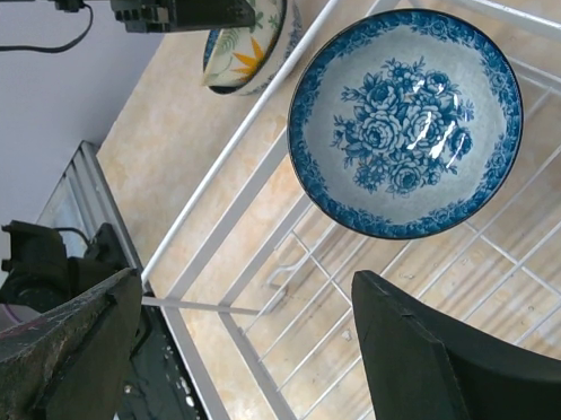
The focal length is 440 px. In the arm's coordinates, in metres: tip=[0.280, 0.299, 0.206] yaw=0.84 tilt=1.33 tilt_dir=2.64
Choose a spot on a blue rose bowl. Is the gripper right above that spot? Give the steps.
Blue rose bowl: pixel (406, 121)
Where the gripper would land: (449, 326)
Error right in the picture ≈ 0.015 m (as if seen from straight overhead; perspective puts the point's pixel left of the landing spot)
Error up in the picture ≈ 0.115 m
Picture right, in the arm's axes = (cos(yaw), sin(yaw)) = (cos(0.84), sin(0.84)) = (0.667, 0.745)
Picture up, in the arm's axes = (-sin(yaw), cos(yaw)) = (-0.745, 0.667)
Move = error right · picture right + error up · picture up = 0.015 · (0.667, 0.745) + 0.115 · (-0.745, 0.667) = (-0.076, 0.088) m
Target = tip + move = (0.280, 0.299) + (-0.076, 0.088) = (0.204, 0.387) m
Length of the move = √((-0.076)² + 0.088²) = 0.116 m
Lined up (within 0.02 m)? 0.116 ≥ 0.02, so no
